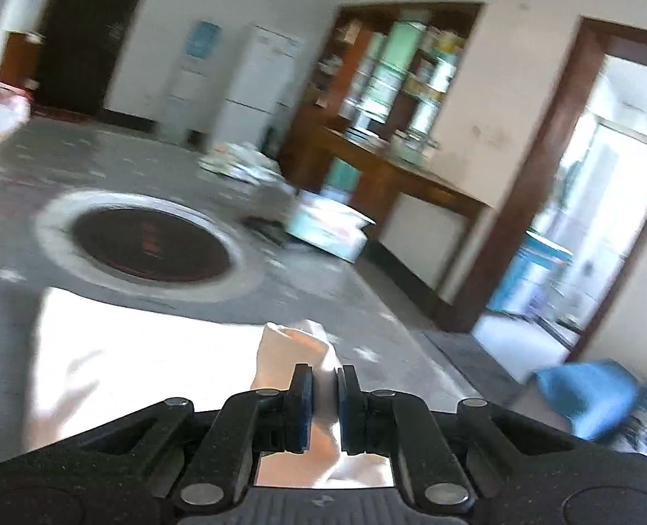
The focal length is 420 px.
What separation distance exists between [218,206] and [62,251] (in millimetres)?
369

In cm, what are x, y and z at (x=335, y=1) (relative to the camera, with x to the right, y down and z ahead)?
(13.7, -294.9, 405.1)

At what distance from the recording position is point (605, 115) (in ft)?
10.03

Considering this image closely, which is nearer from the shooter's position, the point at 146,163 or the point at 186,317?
the point at 186,317

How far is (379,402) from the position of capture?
101 millimetres

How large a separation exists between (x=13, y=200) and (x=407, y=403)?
0.59 meters

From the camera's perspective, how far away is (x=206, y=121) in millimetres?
4082

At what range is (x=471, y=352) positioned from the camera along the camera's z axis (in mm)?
2249

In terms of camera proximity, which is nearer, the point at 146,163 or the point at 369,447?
the point at 369,447

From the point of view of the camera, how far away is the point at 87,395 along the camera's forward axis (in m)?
0.25

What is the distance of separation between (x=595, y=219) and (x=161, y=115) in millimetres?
4465

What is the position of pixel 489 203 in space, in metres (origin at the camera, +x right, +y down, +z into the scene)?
(0.943, -0.338, 2.223)

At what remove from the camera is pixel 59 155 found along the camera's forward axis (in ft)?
2.19

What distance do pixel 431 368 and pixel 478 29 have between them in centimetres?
273.0

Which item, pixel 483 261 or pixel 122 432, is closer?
pixel 122 432

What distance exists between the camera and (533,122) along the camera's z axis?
6.621 ft

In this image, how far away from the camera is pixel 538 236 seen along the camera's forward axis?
107.47 inches
